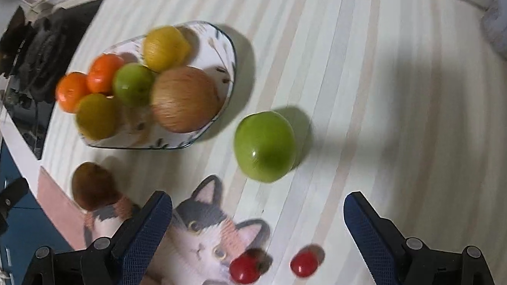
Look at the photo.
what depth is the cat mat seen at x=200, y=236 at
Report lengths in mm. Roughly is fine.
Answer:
238 mm
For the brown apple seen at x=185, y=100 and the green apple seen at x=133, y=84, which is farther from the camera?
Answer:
The green apple
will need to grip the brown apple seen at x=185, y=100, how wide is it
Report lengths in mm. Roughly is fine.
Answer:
66 mm
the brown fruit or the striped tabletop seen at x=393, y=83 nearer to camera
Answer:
The striped tabletop
